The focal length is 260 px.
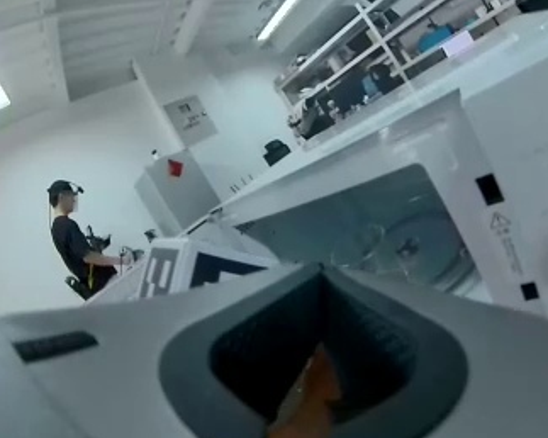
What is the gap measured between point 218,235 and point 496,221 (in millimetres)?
305

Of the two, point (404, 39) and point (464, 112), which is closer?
point (464, 112)

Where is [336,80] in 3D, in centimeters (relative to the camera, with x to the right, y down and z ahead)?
(82.1, -184.8, 304.2)

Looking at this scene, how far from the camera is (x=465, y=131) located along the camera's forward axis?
104 mm

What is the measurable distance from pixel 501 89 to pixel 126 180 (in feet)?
10.257

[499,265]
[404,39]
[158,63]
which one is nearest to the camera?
[499,265]

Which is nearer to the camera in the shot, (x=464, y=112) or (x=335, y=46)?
(x=464, y=112)

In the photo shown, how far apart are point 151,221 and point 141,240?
0.219 m

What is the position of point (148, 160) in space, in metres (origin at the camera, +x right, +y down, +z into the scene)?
(-1.424, -0.584, 2.792)

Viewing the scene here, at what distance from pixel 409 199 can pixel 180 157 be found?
242.5 cm

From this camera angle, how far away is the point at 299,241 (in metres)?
0.412

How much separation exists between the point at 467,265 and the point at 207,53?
381.3cm

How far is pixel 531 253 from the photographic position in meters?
0.102

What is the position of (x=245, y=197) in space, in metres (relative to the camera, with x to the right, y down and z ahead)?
(-0.031, -0.022, 0.285)

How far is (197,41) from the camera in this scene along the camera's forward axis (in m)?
2.895

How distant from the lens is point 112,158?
2.620 metres

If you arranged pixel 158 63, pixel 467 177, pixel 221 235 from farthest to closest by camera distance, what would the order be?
pixel 158 63 > pixel 221 235 > pixel 467 177

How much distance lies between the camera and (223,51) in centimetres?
318.6

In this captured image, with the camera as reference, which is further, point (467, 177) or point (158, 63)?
point (158, 63)

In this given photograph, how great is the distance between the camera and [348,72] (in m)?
2.914

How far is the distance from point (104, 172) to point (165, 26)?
1.737 metres

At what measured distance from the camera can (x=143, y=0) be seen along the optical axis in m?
1.704

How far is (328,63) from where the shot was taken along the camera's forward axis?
312.1 cm
